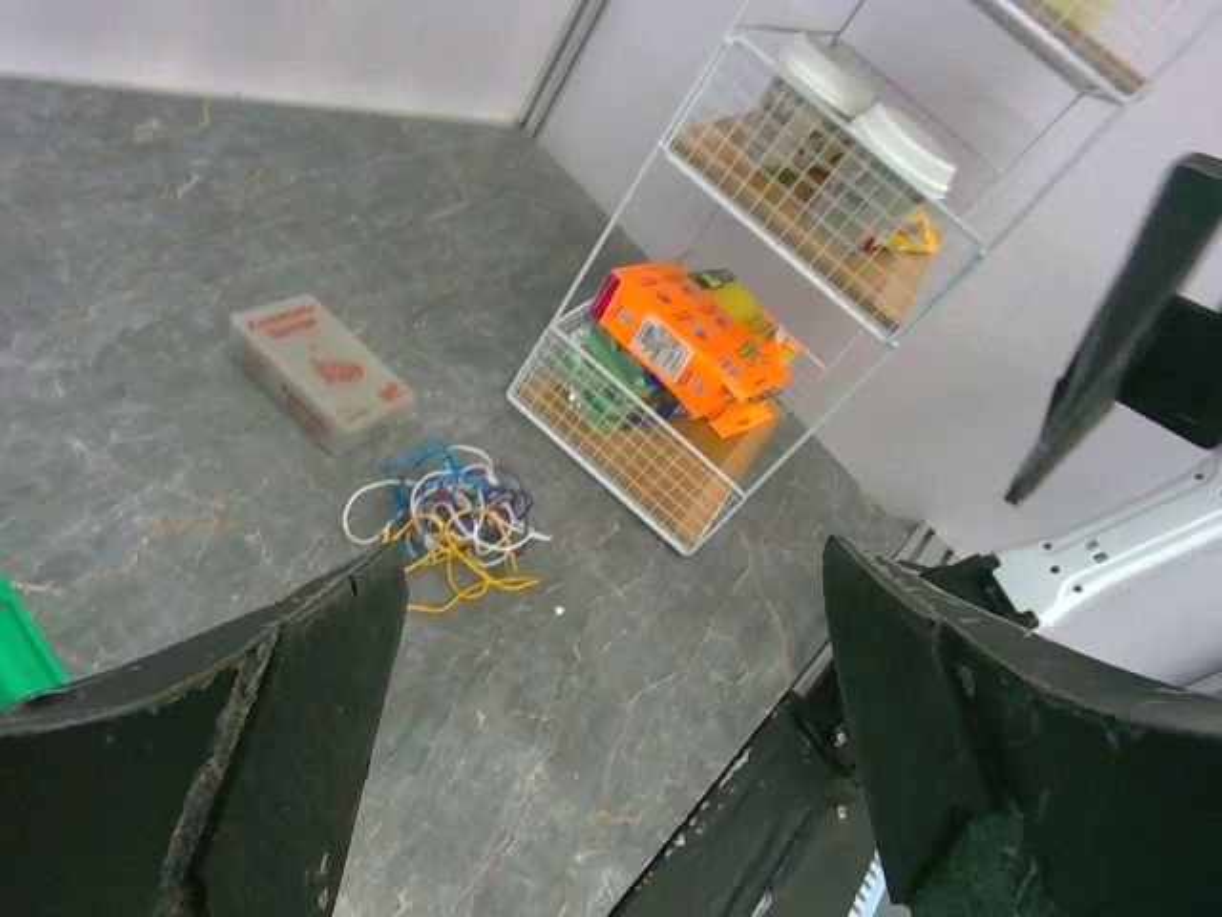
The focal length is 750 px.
Query: quick one: does the green tray seen at (31, 669) move right or left to get to the sponge box seen at (298, 352)?
Result: right
Query: For reaching the sponge box seen at (298, 352), does the green tray seen at (31, 669) go up or down in the picture?
Result: up
Query: Which is it for the sponge box seen at (298, 352) to reach the green tray seen at (31, 669): farther from the camera, or closer to it?
Result: closer
